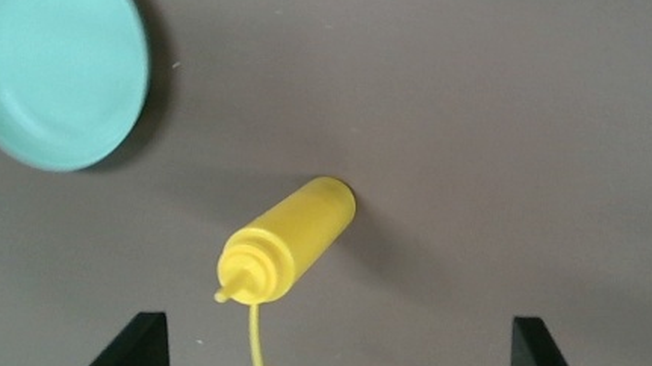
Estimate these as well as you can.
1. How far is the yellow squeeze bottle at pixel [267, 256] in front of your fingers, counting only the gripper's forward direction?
About 6.9 inches
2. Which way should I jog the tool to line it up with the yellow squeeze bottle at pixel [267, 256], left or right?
Left
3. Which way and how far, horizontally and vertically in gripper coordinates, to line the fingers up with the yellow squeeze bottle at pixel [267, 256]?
Left 2.2 inches, then down 1.7 inches
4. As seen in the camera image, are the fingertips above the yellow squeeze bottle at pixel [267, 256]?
No
